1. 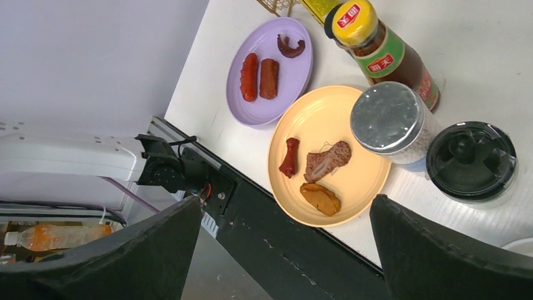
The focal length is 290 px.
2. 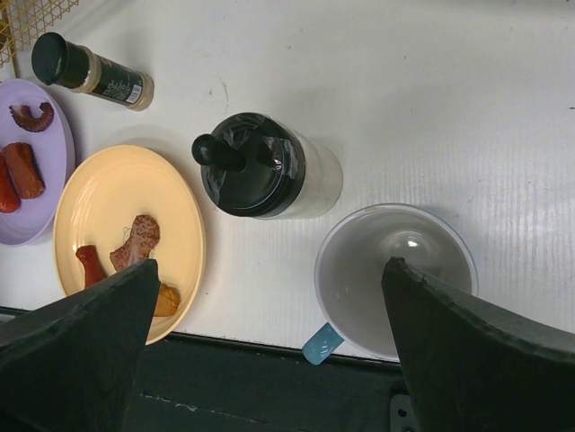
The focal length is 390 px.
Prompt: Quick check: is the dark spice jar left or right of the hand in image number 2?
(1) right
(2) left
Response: 2

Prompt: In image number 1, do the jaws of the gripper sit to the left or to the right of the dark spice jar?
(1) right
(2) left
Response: 2

